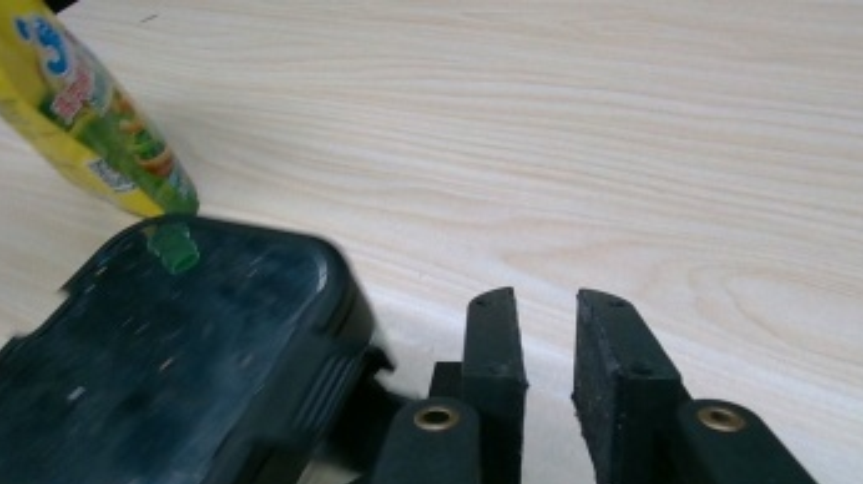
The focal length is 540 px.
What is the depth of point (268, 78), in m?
0.351
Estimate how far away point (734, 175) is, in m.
0.239
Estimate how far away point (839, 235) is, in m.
0.212
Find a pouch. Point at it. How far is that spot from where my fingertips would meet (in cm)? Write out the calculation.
Where the fingertips would meet: pixel (540, 330), depth ≈ 11.2 cm
Pouch: pixel (83, 113), depth ≈ 22.4 cm
Forward = object depth − fingertip depth = 22.4 − 11.2 = 11.2 cm
Right of the fingertips ≈ -18.1 cm
Down from the fingertips ≈ -8.4 cm
Straight-line distance = √(forward² + right² + down²) = √(11.2² + (-18.1)² + (-8.4)²) = 22.9 cm
